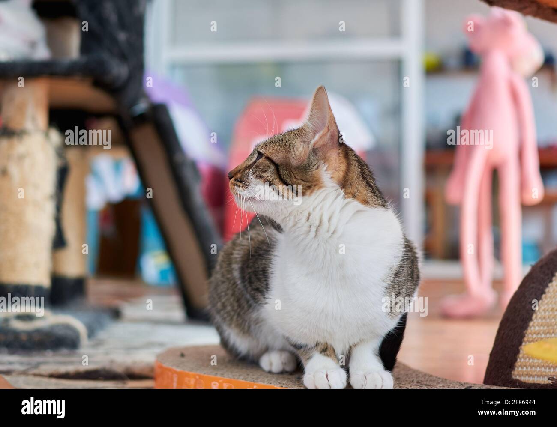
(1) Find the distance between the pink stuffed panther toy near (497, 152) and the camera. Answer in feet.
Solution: 6.6
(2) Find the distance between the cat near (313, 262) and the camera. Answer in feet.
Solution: 3.5
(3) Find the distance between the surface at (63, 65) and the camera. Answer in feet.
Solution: 4.9
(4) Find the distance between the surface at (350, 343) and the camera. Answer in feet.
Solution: 3.6
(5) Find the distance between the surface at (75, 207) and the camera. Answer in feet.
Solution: 6.1
